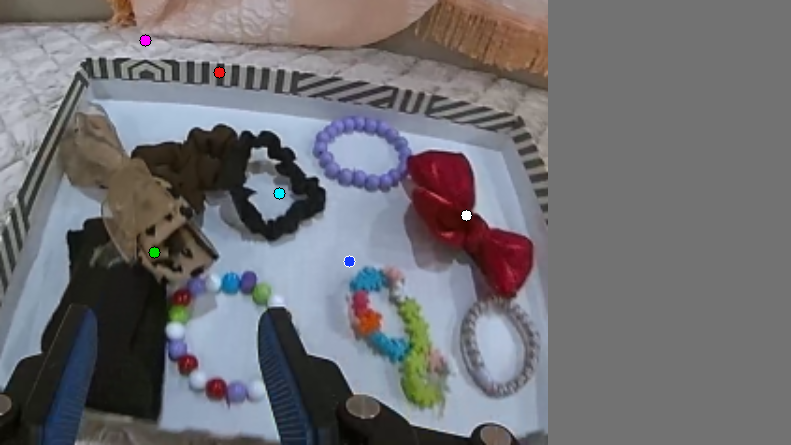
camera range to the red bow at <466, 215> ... 0.257 metres
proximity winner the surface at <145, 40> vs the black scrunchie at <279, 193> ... the black scrunchie at <279, 193>
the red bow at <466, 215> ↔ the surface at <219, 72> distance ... 0.182 metres
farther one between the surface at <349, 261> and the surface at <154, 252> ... the surface at <349, 261>
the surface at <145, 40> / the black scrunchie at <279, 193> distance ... 0.202 metres
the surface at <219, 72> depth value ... 0.296 metres
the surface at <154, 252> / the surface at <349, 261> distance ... 0.115 metres
